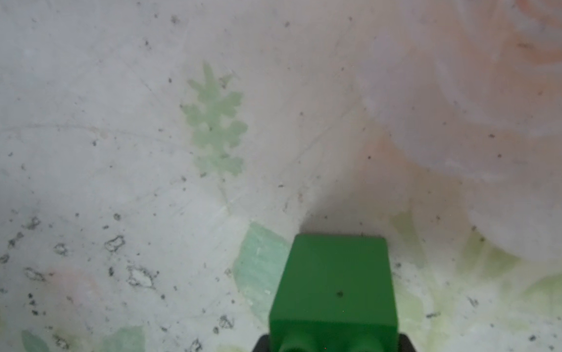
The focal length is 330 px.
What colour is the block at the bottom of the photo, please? Green
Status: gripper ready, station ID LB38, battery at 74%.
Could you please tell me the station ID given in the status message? The station ID is LB38.
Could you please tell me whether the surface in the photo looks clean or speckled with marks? Speckled with marks
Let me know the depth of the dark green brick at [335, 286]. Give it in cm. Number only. 9
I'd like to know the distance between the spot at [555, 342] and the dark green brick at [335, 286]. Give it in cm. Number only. 9
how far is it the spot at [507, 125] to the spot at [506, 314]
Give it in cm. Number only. 7
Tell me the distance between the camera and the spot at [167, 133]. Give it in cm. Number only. 12
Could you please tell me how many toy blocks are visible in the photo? One
